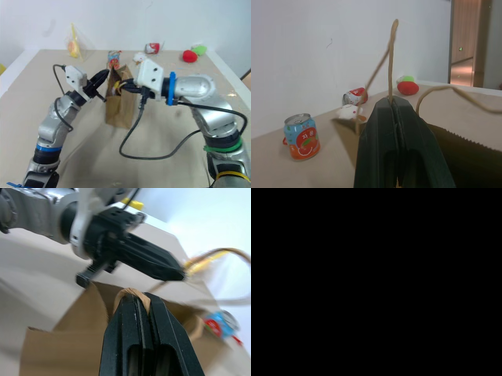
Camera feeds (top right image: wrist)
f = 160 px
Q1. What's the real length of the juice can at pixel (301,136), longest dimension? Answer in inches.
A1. Along its longest axis, the juice can at pixel (301,136) measures 4.0 inches.

